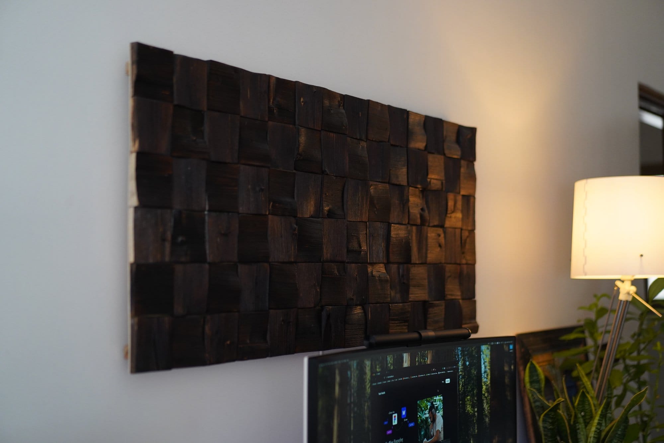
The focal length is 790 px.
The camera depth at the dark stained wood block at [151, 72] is 5 feet.
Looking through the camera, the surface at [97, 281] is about 5 feet away.
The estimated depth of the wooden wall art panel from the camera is 5 feet.
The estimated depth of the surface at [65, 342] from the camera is 5 feet.
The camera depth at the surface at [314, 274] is 5 feet.
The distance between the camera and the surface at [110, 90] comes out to 5 feet.
